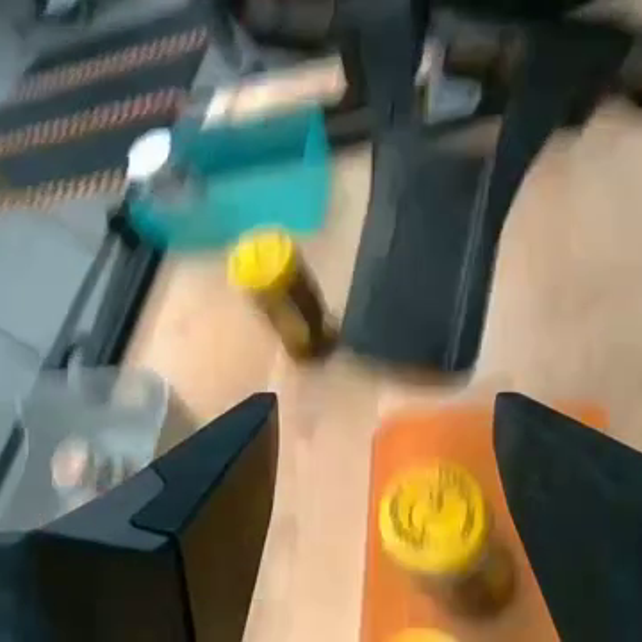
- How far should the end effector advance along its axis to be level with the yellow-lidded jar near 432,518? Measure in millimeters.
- approx. 111 mm
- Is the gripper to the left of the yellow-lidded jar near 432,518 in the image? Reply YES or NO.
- YES
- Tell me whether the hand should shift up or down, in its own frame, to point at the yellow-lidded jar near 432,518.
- down
